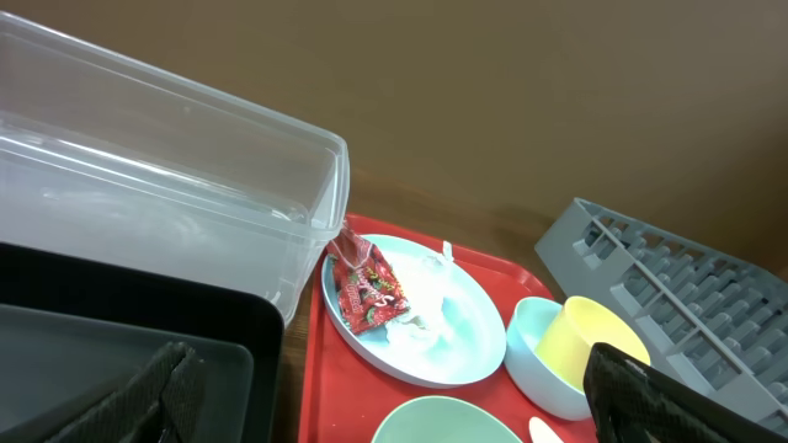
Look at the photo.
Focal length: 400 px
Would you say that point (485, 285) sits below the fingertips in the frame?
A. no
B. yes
A.
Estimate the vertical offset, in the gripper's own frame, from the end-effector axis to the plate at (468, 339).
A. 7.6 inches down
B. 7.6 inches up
A.
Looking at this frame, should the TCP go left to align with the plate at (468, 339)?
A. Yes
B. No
B.
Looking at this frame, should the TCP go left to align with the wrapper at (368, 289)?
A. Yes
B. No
A.
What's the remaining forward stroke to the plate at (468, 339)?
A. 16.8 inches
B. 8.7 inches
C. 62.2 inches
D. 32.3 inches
B.
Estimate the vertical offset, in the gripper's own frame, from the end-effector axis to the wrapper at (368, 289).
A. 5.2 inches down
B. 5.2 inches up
A.
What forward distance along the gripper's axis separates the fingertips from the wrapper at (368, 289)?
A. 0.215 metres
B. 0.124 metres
A.
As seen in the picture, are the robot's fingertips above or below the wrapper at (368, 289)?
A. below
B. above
A.
